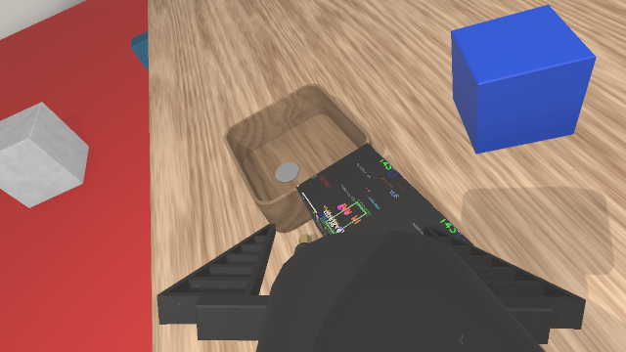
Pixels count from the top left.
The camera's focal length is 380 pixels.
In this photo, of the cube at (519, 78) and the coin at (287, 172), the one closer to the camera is the cube.
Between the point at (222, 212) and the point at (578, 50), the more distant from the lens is the point at (222, 212).
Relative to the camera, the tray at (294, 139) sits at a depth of 0.322 m.
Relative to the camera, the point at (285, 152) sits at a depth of 0.316 m.
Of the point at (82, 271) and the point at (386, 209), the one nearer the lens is the point at (386, 209).
